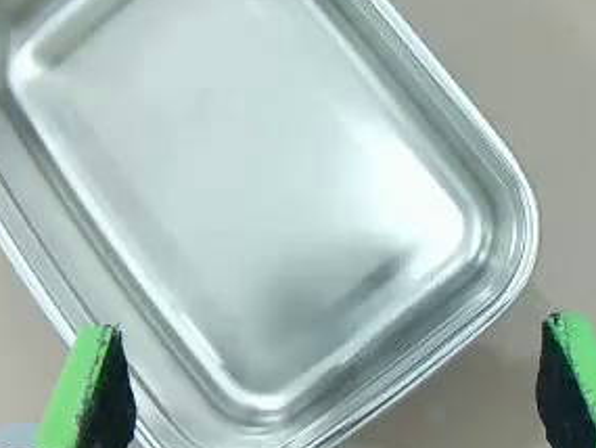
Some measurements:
### How far does the spot at (151, 72) lie from the point of view of this shot in cm? Roughly is fine.
Maybe 26 centimeters.

### Distance of the spot at (36, 250) from the lens in cm? Roughly is fine.
The depth is 23 centimeters.

### Can you tell how far the spot at (9, 82) is from the camera in cm? Roughly is fine.
Its depth is about 27 centimeters.

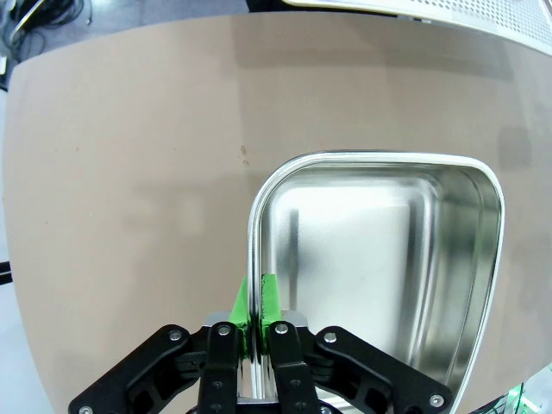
### How far does the spot at (149, 238) lie from the point of view of this shot in cm? Roughly is fine.
Maybe 31 centimeters.

### Distance of the spot at (196, 283) from the lens in cm? Roughly is fine.
The depth is 32 centimeters.

### Can you tell how far the spot at (171, 94) is from the camera in cm? Roughly is fine.
Its depth is about 31 centimeters.

